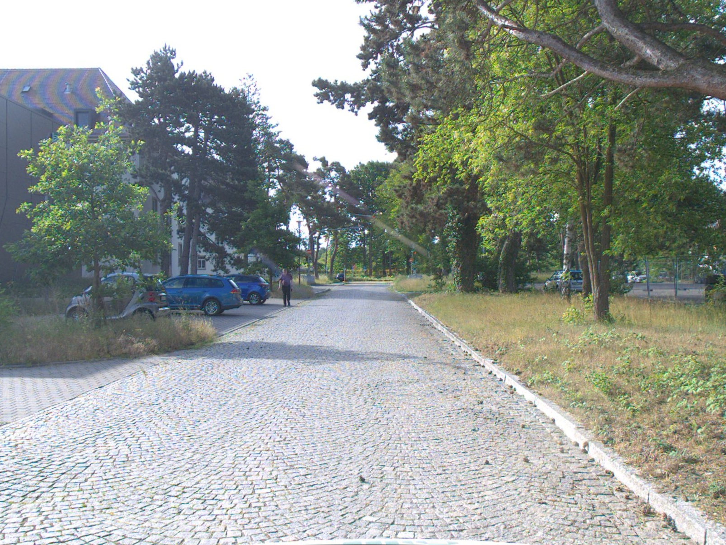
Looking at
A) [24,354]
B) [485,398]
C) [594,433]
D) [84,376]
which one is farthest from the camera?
[24,354]

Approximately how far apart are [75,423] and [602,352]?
290 inches

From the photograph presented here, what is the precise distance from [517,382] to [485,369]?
6.47 ft

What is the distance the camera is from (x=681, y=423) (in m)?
6.32

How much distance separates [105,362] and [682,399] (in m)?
9.82

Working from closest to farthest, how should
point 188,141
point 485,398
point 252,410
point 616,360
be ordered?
point 252,410 < point 485,398 < point 616,360 < point 188,141

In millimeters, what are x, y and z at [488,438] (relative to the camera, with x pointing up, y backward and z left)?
(-1500, -6954, -1187)

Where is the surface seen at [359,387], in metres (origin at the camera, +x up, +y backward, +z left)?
(-1.48, -9.93, 0.05)

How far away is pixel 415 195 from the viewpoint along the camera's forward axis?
36.5m

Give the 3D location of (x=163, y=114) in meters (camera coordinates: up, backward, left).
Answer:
(11.05, -53.76, 14.70)

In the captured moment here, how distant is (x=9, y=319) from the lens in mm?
13349

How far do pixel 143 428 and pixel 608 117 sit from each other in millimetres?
12134

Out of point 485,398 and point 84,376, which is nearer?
point 485,398

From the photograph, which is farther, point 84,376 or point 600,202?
point 600,202

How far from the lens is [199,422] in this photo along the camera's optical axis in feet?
24.8

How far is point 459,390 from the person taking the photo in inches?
383

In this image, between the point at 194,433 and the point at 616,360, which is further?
the point at 616,360

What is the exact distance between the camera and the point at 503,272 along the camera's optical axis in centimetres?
3524

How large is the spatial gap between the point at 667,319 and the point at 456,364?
7.41m

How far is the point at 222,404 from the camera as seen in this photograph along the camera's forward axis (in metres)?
8.61

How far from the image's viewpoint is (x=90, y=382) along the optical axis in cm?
1072

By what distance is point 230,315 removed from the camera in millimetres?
28149

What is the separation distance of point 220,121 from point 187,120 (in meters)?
2.93
